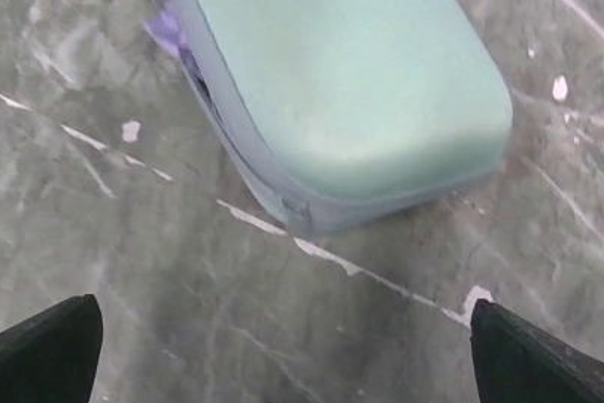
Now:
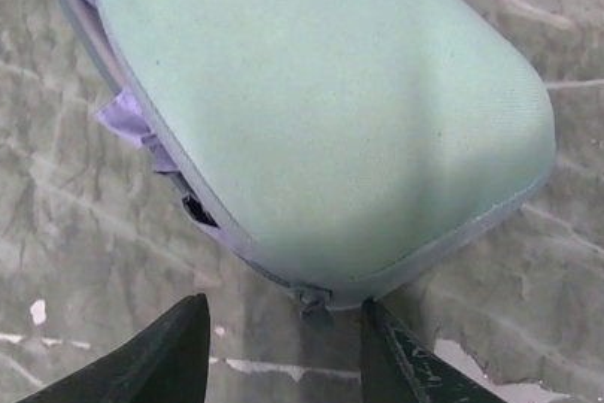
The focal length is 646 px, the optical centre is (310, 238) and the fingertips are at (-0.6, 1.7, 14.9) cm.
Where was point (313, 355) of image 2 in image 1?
[370, 260]
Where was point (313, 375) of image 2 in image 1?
[365, 276]
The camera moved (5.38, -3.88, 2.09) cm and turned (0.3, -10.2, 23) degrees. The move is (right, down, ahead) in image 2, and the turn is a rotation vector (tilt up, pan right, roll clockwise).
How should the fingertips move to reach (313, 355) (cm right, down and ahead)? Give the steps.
Match in image 1: (370, 260)
Lens distortion: small
With the camera's turn undone = (370, 260) rotated by (-0.3, 10.2, -23) degrees = (491, 215)
Parallax in x = 491 − 313 = 178 px
Pixels from centre = 491 − 310 = 181 px
Depth = (focal length × move right − pixels from centre × move ahead) ÷ parallax = (646 × 5.38 − 181 × 2.09) ÷ 178 = (3475.48 − 378.29) ÷ 178 = 3097.19 ÷ 178 = 17.4 cm
Right of the camera = (x − centre x) × depth ÷ focal length = (313 − 310) × 17.4 ÷ 646 = 0.1 cm
Down from the camera = (y − centre y) × depth ÷ focal length = (355 − 238) × 17.4 ÷ 646 = 3.2 cm
Offset = (right, down, depth) − fingertips = (0.1, 3.2, 17.4) − (-0.6, 1.7, 14.9) = (0.7, 1.5, 2.5) cm
If I closed now, would that point be between the fingertips? no
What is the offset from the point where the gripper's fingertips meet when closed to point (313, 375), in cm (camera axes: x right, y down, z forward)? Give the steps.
Match in image 1: (365, 276)
Lens distortion: small
With the camera's turn undone = (365, 276) rotated by (-0.3, 10.2, -23) degrees = (492, 232)
Parallax in x = 492 − 313 = 179 px
Pixels from centre = 492 − 310 = 182 px
Depth = (focal length × move right − pixels from centre × move ahead) ÷ parallax = (646 × 5.38 − 182 × 2.09) ÷ 179 = (3475.48 − 380.38) ÷ 179 = 3095.1 ÷ 179 = 17.3 cm
Right of the camera = (x − centre x) × depth ÷ focal length = (313 − 310) × 17.3 ÷ 646 = 0.1 cm
Down from the camera = (y − centre y) × depth ÷ focal length = (375 − 238) × 17.3 ÷ 646 = 3.7 cm
Offset = (right, down, depth) − fingertips = (0.1, 3.7, 17.3) − (-0.6, 1.7, 14.9) = (0.7, 2.0, 2.4) cm
If I closed now, would that point be between the fingertips? no
